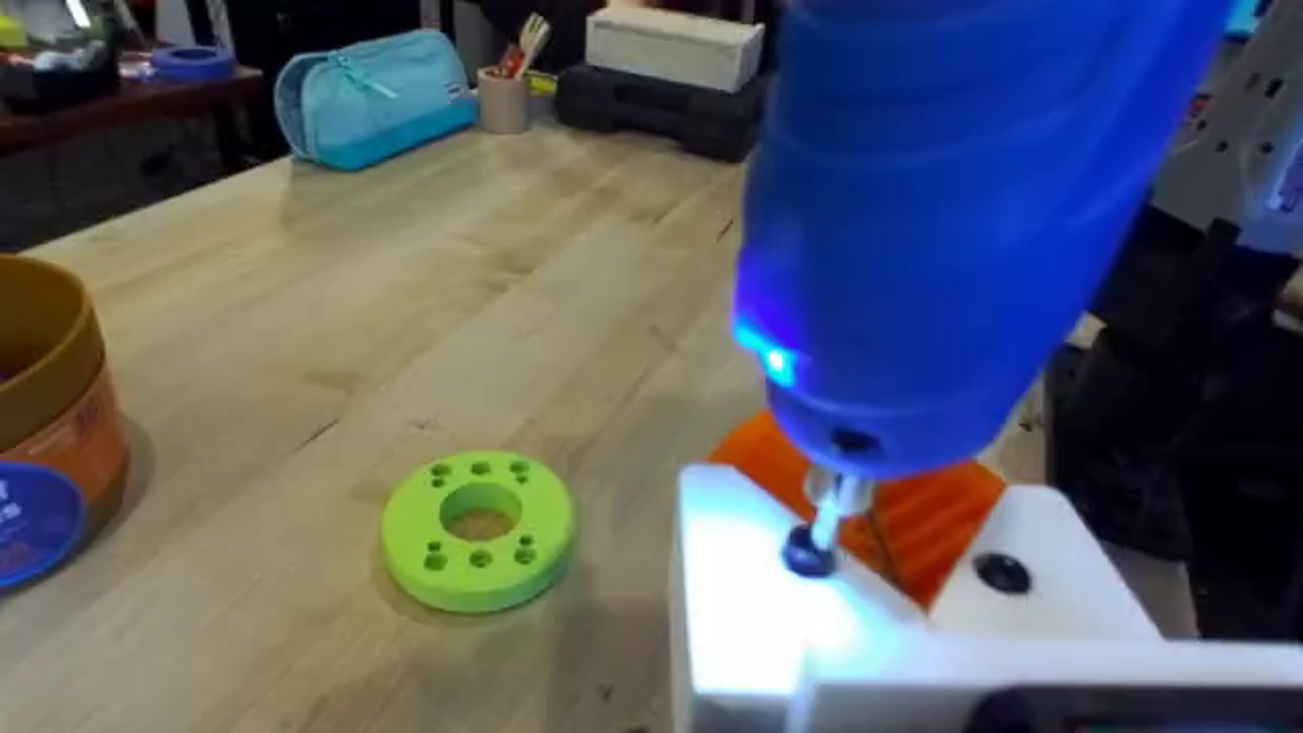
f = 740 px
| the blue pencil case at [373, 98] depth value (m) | 0.705 |
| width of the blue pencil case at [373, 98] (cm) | 10.8 |
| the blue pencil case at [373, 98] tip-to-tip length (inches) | 7.8 |
